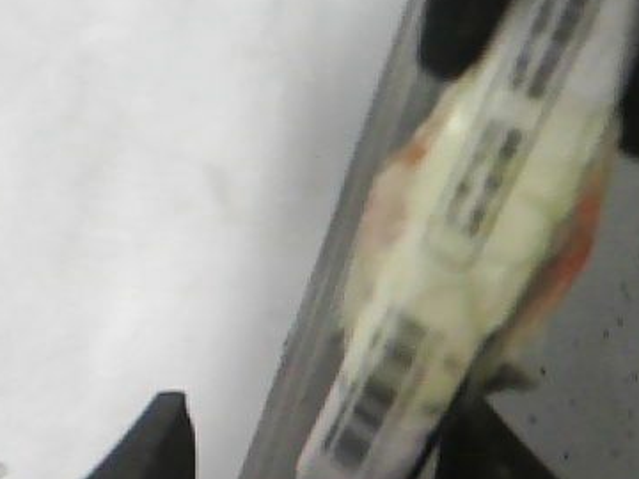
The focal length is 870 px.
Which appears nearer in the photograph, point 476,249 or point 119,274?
point 476,249

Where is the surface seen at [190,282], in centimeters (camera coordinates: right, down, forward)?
(-3.5, 1.2, 24.1)

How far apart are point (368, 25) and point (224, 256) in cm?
8.3

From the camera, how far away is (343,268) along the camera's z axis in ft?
0.871

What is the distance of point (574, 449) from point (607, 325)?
0.151 metres

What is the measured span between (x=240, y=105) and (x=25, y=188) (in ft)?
0.206

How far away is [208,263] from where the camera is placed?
0.243 m

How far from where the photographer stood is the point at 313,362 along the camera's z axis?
26.4 cm

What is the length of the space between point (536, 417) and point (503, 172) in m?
1.016

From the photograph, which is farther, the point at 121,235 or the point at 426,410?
the point at 121,235

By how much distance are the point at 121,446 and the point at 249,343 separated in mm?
159

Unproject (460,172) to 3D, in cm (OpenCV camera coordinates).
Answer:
(1.5, -0.7, 9.0)

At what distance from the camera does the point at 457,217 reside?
9.2 cm

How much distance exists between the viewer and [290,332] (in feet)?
0.858

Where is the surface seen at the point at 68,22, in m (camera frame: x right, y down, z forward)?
(-0.062, -0.053, 0.213)

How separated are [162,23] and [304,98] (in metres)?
0.048

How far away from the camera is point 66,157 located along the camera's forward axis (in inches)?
8.56

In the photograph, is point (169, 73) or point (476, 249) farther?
point (169, 73)

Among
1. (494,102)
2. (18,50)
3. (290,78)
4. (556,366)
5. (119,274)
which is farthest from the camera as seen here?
(556,366)

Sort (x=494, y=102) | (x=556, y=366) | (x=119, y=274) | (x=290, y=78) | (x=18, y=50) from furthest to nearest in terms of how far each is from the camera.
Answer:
(x=556, y=366)
(x=290, y=78)
(x=119, y=274)
(x=18, y=50)
(x=494, y=102)

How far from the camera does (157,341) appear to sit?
237mm

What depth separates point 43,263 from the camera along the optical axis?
0.714 feet

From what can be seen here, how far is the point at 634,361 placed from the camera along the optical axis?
3.405 ft
